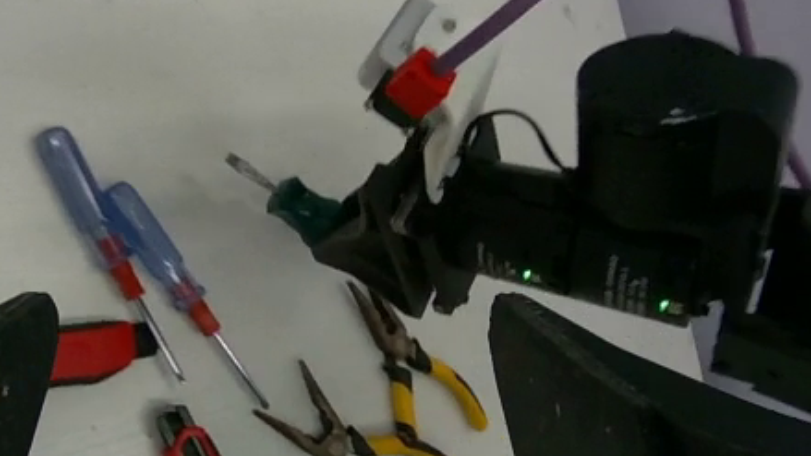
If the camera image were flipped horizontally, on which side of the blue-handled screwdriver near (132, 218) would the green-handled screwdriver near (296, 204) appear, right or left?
left

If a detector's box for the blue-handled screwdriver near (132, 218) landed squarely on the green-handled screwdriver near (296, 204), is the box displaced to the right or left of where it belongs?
right

